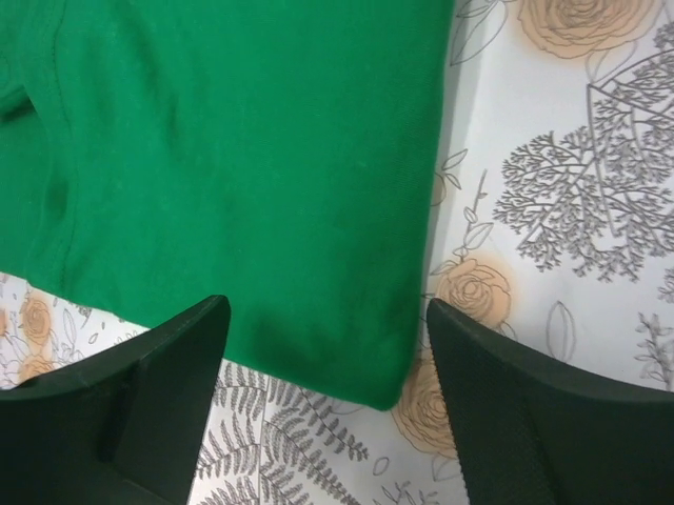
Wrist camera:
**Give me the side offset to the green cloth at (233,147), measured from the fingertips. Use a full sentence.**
The off-center distance of the green cloth at (233,147) from the gripper centerline is 3.8 cm to the left.

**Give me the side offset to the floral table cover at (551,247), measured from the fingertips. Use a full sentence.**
The off-center distance of the floral table cover at (551,247) from the gripper centerline is 7.6 cm to the right.

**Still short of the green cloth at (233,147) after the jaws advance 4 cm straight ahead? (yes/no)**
Yes

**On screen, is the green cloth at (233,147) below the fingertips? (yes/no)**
No.

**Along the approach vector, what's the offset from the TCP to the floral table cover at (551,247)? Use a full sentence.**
The forward offset of the floral table cover at (551,247) from the gripper's fingertips along the approach axis is 0.9 cm.

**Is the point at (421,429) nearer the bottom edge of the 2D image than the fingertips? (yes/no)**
Yes.

